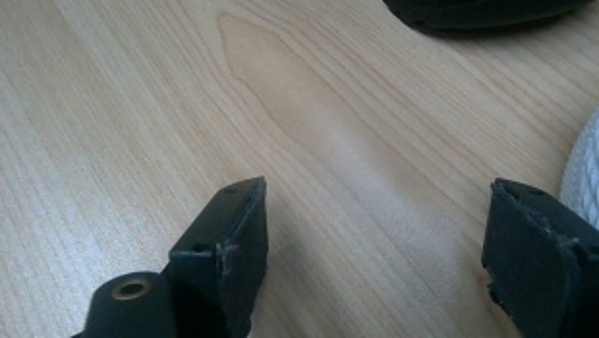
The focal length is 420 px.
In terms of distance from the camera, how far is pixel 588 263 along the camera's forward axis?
0.056 metres

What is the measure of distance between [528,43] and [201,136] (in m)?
0.117

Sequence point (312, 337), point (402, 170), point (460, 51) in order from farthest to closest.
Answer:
point (460, 51), point (402, 170), point (312, 337)

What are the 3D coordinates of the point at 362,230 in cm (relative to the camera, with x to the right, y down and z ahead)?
(1.7, 1.7, 11.2)

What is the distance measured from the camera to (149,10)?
0.550 feet

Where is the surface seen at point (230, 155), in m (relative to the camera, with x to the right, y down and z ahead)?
(-0.020, -0.004, 0.129)

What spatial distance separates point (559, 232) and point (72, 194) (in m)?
0.123

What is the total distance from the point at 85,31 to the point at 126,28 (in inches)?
0.58

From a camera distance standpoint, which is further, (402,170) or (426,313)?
(402,170)

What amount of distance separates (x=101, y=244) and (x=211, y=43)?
3.10 inches

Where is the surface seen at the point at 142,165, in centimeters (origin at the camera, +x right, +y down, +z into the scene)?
(-4.6, -0.1, 12.9)

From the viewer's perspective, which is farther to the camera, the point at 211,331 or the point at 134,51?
the point at 134,51

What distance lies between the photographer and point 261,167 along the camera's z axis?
0.125 metres

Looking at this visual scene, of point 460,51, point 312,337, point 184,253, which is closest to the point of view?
point 184,253

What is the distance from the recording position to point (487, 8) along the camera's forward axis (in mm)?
134

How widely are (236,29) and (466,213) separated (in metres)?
0.104

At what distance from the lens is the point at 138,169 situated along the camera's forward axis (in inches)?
5.06

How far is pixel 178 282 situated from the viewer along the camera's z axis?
67 mm

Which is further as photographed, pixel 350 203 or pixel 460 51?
pixel 460 51

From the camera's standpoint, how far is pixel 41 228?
120 millimetres

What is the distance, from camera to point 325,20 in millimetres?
158

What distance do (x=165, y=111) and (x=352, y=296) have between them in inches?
3.30

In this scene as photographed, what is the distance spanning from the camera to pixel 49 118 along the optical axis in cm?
14.2
